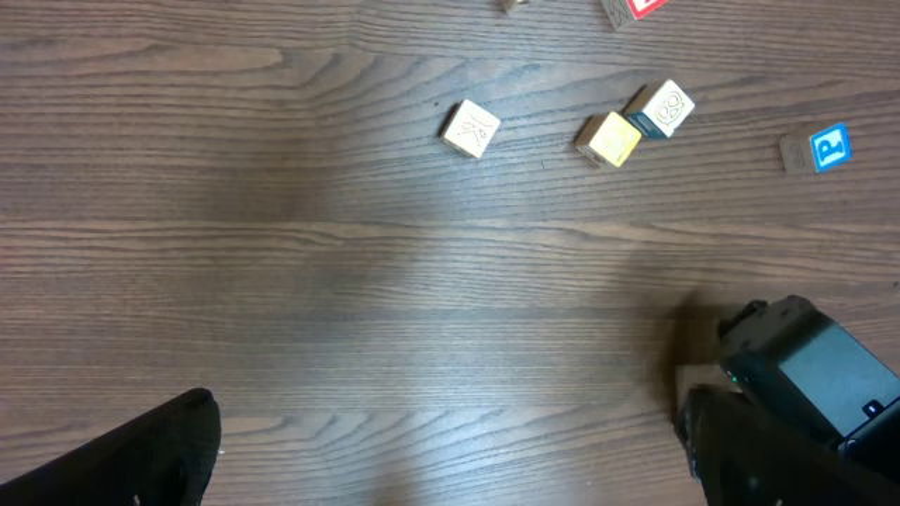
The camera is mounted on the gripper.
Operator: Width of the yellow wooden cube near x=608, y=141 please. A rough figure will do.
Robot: approx. 4 cm
